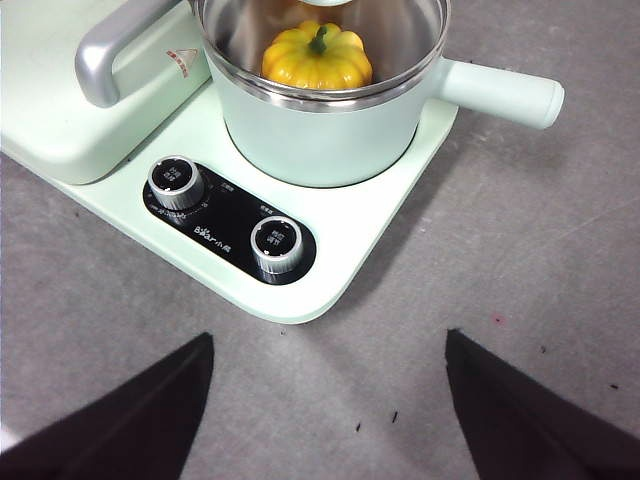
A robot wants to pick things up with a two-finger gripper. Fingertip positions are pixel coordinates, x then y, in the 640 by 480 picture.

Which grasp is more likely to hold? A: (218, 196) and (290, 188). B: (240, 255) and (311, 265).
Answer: B

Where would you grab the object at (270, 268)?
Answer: [[237, 254], [318, 243]]

